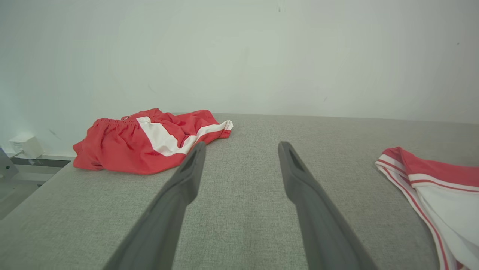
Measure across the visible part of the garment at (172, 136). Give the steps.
Real span ≈ 25.8 cm
Opposite edges: (77, 155), (232, 125)
Span in pixels = √((232 - 77)² + (155 - 125)²) = 158 px
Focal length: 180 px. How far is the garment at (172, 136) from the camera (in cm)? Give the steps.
Depth = focal length · real span / span in pixels = 180 · 25.8 / 158 = 29.4 cm
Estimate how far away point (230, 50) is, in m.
0.548
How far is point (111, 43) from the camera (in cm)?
54.7
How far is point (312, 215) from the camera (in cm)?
6.8
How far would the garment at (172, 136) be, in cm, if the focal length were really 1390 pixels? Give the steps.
Depth = focal length · real span / span in pixels = 1390 · 25.8 / 158 = 227.0 cm
